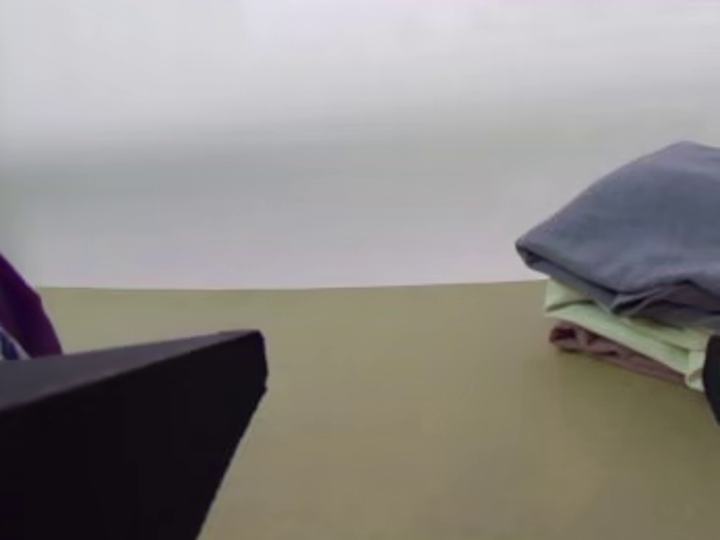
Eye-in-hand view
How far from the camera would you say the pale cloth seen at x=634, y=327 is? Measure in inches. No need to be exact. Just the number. 15
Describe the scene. A stack of folded fabric in grey-blue, pale green and brownish pink sits at the right on a plain yellowish-beige surface, in front of a whitish background. Black gripper parts show at the left and right edges. Something purple is partly visible at the far left.
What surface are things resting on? A plain yellowish-beige tabletop
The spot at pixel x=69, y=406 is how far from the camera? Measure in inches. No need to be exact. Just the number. 3
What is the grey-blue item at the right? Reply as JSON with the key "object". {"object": "folded cloth"}
